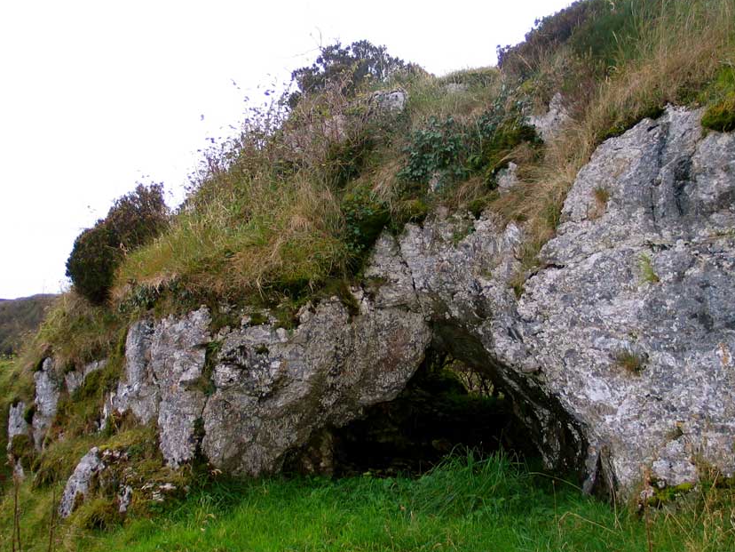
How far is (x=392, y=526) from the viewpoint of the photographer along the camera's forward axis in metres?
4.85

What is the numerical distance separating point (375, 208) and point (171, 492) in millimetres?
3761

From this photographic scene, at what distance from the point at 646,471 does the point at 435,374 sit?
4883 millimetres

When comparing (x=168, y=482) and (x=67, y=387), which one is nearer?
(x=168, y=482)

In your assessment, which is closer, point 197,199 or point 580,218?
point 580,218

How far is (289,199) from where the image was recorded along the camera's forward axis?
25.2ft

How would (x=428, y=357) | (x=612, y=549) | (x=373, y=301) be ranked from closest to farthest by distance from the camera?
(x=612, y=549)
(x=373, y=301)
(x=428, y=357)

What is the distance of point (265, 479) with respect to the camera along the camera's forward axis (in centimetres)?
620

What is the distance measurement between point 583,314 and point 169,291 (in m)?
4.66

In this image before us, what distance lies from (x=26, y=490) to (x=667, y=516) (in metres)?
7.57

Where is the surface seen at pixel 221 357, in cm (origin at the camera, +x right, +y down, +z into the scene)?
(-156, 87, 637)

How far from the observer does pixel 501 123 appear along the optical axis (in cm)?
700

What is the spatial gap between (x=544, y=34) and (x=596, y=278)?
487 centimetres

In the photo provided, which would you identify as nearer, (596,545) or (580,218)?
(596,545)

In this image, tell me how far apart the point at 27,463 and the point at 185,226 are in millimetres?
4507

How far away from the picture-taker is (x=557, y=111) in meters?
6.64

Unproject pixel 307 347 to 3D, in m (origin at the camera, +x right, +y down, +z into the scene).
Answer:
(-0.65, 0.77, 6.42)

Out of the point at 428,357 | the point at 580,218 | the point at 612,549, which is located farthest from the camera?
the point at 428,357

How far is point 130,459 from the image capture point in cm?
642

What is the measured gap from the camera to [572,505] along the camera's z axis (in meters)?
5.04

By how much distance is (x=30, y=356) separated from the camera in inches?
411

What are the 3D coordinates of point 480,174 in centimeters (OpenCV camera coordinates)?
(127, -113, 670)

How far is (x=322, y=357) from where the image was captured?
6470 millimetres
